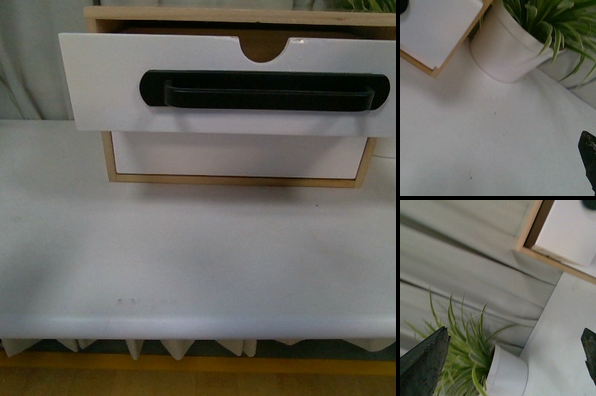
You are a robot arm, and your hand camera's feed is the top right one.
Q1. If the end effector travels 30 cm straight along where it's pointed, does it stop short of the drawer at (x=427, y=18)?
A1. No

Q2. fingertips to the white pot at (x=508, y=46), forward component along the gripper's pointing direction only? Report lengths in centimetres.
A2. Roughly 32.2 cm

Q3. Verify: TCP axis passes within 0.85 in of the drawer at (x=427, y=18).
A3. No

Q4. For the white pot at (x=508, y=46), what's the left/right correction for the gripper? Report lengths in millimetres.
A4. Right: 69 mm

